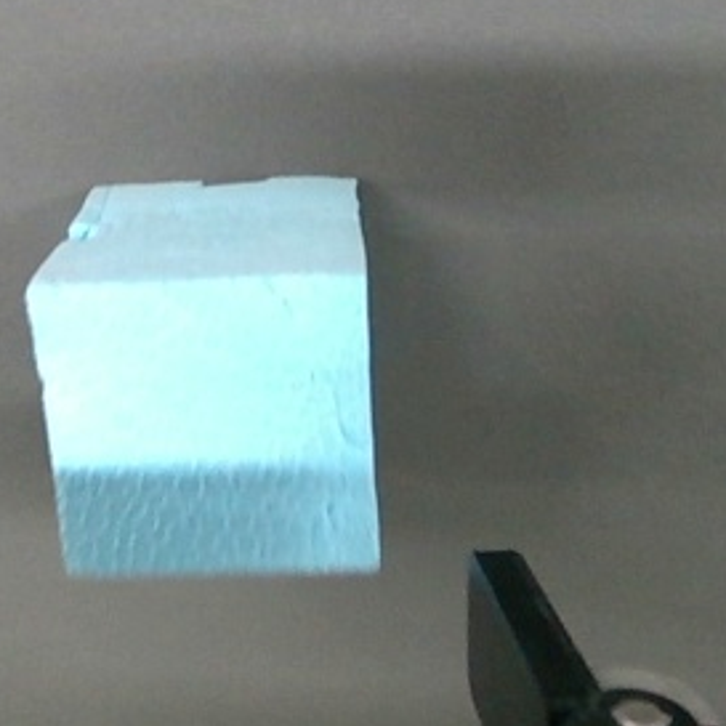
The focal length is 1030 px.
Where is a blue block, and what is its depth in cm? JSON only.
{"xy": [195, 312], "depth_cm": 16.7}
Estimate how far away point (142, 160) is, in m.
0.227
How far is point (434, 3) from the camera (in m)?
0.214
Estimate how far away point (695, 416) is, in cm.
23.8
